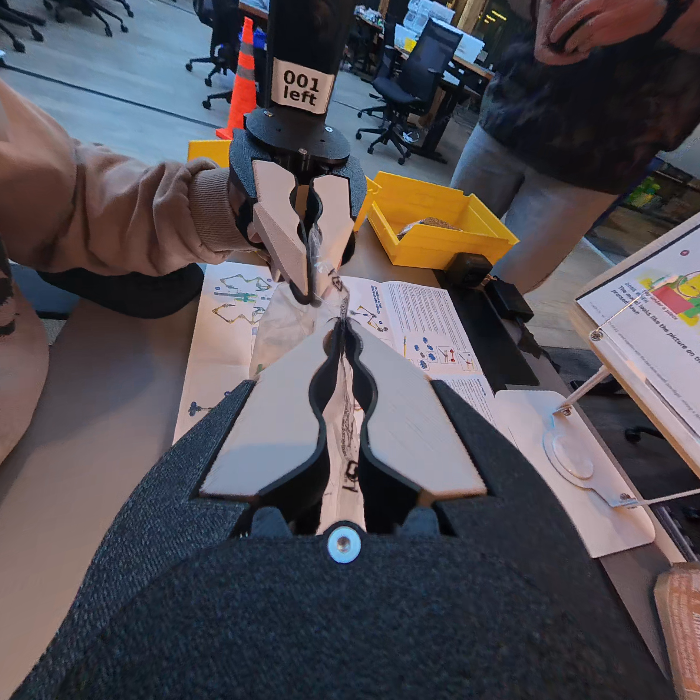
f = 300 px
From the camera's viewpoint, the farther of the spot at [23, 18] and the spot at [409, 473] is the spot at [23, 18].
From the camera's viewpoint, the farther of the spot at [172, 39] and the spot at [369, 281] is the spot at [172, 39].
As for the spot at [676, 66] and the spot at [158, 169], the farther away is the spot at [676, 66].
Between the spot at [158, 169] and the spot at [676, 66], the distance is 33.0 in.
